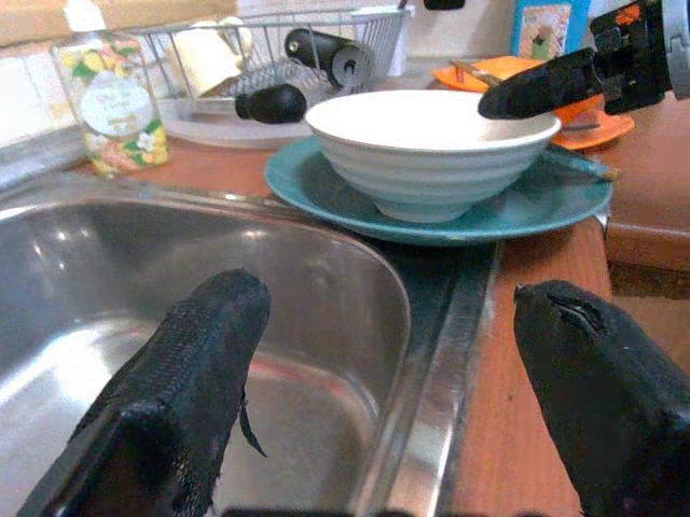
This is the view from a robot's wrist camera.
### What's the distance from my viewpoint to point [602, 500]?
~6.9 cm

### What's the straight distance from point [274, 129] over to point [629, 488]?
~46.0 cm

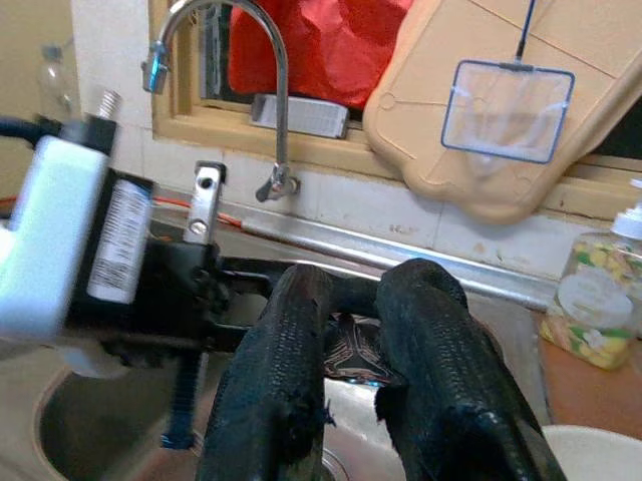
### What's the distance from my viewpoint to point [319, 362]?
~6.5 cm

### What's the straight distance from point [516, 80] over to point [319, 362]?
~48.9 cm

